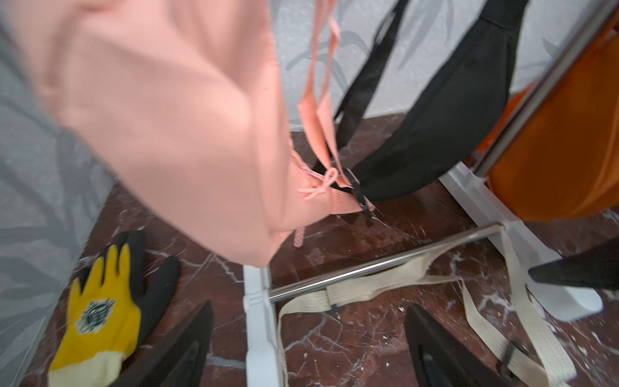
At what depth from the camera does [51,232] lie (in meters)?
0.382

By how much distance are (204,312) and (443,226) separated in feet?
1.277

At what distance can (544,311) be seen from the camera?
285mm

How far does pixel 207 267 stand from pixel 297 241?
14.6cm

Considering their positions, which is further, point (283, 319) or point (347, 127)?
point (283, 319)

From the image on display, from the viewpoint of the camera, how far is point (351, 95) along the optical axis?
0.241 m

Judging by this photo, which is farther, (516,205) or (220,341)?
(516,205)

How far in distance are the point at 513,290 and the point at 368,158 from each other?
0.813ft

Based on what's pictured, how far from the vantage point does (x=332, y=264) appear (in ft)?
1.104

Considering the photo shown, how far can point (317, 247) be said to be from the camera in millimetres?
355

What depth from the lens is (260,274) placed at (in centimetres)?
28.4

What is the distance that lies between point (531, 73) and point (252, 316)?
36.64 inches

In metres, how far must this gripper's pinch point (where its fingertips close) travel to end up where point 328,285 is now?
0.203

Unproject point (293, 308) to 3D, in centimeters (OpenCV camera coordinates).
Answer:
(-1.9, 14.7, 29.3)

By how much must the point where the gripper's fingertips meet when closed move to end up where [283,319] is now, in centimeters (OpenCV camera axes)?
(-3.4, 11.0, 19.7)

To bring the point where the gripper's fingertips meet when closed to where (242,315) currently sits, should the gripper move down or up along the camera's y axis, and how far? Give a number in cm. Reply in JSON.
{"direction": "down", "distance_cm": 10.7}

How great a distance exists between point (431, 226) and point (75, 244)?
2.176 ft

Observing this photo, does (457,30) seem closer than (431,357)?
No

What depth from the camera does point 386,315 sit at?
29.0 cm

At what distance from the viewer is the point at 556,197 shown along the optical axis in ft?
0.897

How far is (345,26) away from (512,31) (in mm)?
329

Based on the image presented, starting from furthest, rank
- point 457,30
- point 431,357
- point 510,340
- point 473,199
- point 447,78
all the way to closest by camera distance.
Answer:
point 457,30
point 473,199
point 510,340
point 447,78
point 431,357

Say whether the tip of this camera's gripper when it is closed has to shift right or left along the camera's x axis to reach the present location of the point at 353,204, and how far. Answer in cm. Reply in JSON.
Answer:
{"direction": "right", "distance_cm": 6.5}

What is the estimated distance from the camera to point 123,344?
0.253 meters

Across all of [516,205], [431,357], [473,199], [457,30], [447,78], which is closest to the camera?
[431,357]

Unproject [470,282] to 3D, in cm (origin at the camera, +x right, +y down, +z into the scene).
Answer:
(23.4, 12.1, 31.2)

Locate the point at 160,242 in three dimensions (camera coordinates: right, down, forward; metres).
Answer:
(-0.253, 0.080, 0.370)
